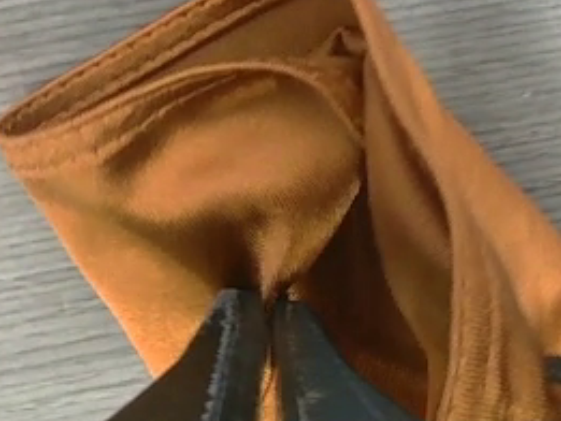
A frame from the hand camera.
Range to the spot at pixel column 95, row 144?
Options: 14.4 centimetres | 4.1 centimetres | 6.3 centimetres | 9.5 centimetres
14.4 centimetres
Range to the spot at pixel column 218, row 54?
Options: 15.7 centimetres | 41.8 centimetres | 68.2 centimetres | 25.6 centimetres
15.7 centimetres
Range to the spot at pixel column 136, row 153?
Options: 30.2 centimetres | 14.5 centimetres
14.5 centimetres
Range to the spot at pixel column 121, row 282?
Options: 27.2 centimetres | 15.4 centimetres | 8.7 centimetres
15.4 centimetres
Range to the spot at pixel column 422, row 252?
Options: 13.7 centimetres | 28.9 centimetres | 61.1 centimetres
13.7 centimetres
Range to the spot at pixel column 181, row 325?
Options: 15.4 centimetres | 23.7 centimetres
15.4 centimetres
